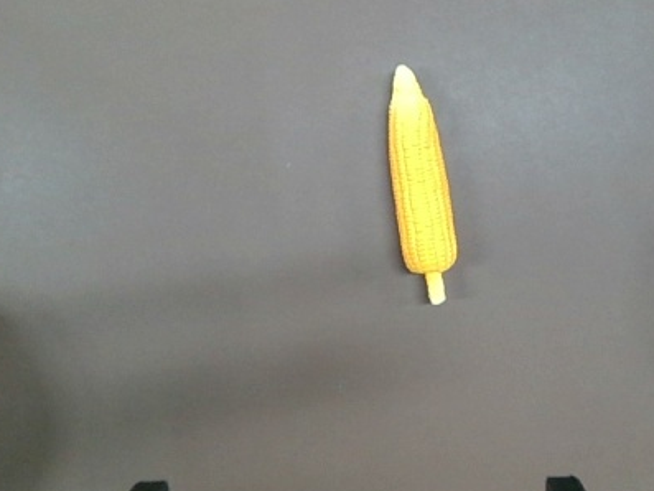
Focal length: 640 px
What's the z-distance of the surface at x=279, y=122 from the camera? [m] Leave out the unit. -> 0.587
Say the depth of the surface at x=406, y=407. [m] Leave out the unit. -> 0.603
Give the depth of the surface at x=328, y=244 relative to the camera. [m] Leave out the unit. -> 0.595
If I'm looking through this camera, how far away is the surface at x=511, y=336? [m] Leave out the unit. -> 0.583
